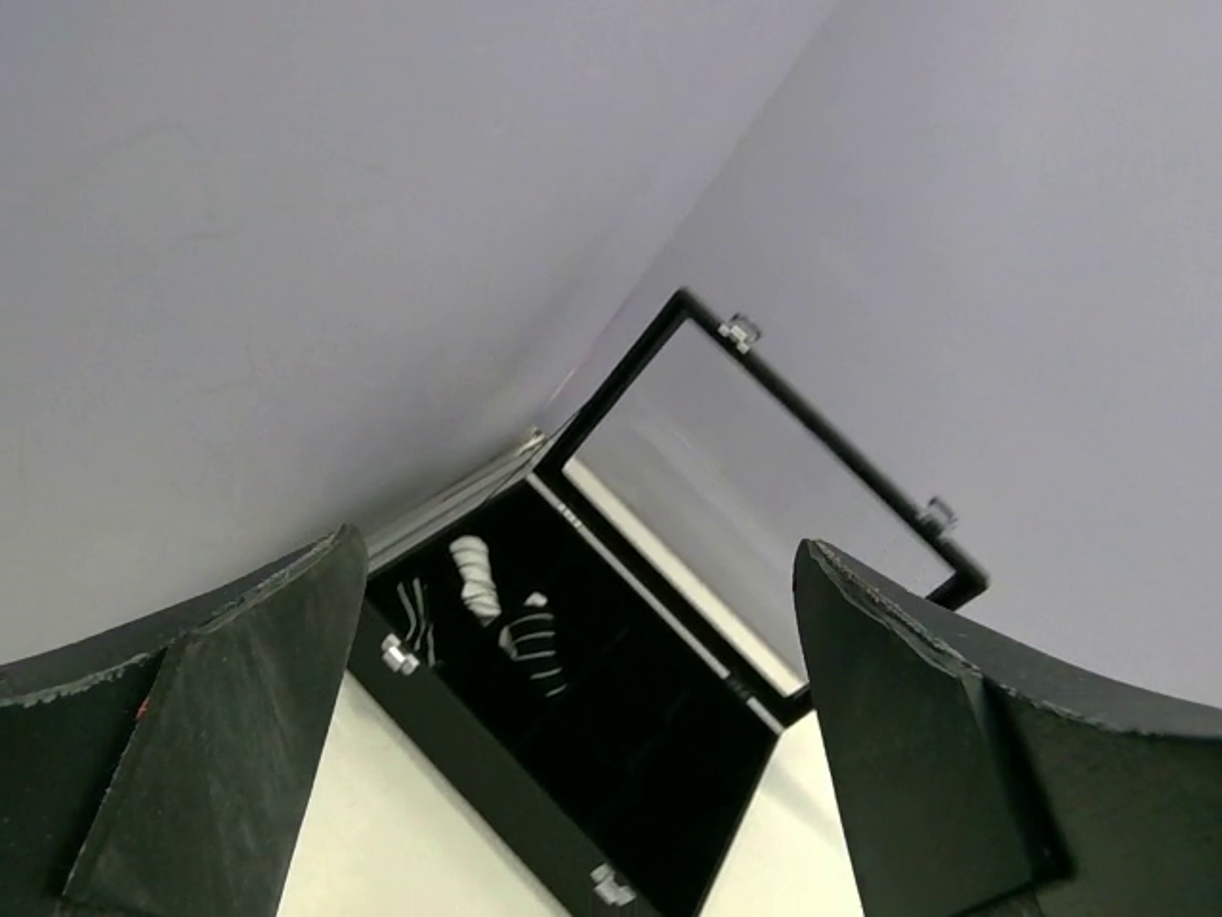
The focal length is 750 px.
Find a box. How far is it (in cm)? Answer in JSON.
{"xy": [621, 583], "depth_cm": 74.3}
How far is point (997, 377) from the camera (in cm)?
68.7
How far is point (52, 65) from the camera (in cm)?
19.9
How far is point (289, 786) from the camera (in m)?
0.12
